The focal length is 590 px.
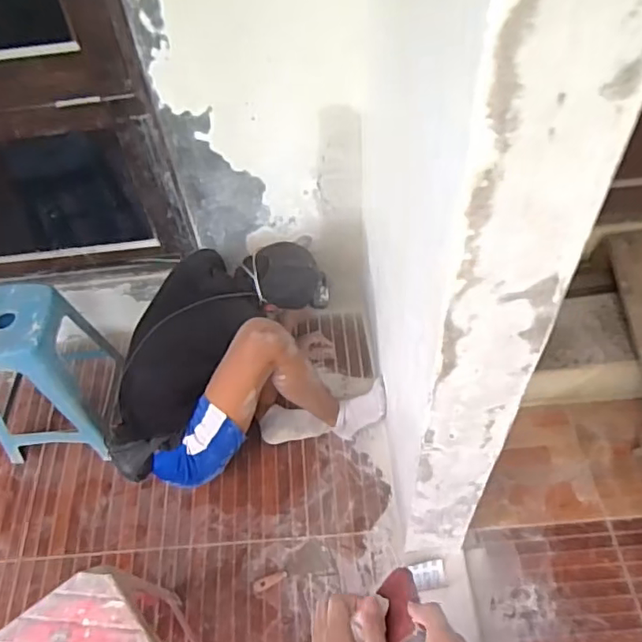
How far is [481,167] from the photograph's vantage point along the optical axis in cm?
59.8

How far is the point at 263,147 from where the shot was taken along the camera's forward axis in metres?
1.545

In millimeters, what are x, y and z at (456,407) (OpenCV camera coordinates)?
(214, 144, 931)

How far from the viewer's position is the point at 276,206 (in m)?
1.669

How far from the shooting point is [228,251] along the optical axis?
1.755 m

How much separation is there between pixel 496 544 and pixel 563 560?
0.556 ft

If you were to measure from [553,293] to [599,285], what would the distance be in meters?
1.152

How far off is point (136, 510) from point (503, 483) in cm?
101.9

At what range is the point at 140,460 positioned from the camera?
4.708ft

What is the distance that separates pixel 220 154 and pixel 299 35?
33.3cm

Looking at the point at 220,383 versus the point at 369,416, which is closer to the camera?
the point at 220,383

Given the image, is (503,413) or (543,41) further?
(503,413)

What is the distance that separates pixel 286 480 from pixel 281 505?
0.077 metres

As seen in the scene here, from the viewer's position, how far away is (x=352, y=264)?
73.16 inches

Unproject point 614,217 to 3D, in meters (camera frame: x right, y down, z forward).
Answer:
(0.816, -0.273, 1.718)

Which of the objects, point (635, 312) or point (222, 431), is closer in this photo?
point (222, 431)

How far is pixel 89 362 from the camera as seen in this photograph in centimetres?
190.3

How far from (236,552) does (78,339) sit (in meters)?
0.949

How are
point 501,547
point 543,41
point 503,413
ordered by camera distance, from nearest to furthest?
point 543,41, point 503,413, point 501,547

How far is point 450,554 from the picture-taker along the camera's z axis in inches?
57.60

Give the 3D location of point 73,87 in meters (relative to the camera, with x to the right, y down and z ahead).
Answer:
(-0.558, -0.511, 1.368)

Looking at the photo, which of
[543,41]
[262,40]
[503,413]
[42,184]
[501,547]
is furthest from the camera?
[42,184]

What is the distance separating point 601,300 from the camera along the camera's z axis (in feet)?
5.821
